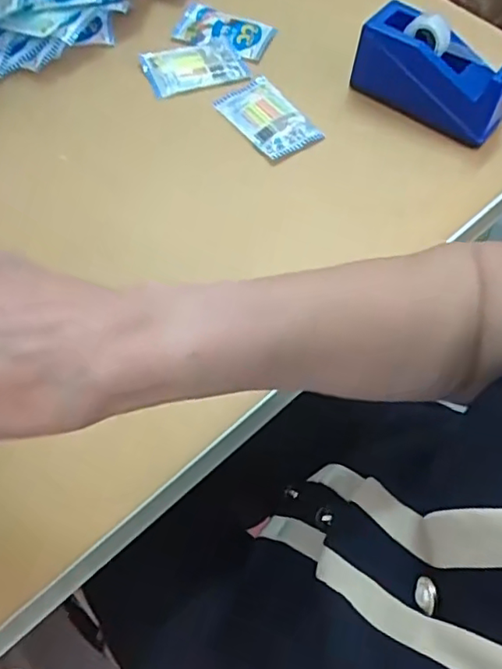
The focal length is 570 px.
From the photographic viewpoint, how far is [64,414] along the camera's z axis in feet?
0.679

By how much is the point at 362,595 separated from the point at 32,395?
7.66 inches

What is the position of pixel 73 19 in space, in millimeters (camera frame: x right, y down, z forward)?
(-179, -317, 585)

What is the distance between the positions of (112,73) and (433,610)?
1.882 feet

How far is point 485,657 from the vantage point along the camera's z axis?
0.213 meters

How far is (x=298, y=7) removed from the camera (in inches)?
36.97

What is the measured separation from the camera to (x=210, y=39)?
62.5cm

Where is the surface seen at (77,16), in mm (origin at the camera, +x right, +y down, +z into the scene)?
(-175, -320, 585)

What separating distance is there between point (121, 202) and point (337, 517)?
387mm

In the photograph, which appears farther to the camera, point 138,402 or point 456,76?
point 456,76

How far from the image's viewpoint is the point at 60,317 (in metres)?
0.210

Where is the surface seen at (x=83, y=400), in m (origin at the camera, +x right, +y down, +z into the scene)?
(-0.061, 0.024, 0.205)

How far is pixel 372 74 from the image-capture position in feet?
1.908

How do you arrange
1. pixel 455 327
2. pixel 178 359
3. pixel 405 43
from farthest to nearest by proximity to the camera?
pixel 405 43 → pixel 455 327 → pixel 178 359

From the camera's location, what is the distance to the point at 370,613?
274 millimetres

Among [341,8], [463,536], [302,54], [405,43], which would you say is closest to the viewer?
[463,536]

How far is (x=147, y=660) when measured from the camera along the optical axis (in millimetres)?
481

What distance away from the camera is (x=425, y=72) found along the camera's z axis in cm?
54.8

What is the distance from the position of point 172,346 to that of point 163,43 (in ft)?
1.684

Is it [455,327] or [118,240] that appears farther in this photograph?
[118,240]

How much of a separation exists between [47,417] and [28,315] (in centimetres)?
3.8

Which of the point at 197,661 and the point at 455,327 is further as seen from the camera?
the point at 197,661

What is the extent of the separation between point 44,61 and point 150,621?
54.8cm
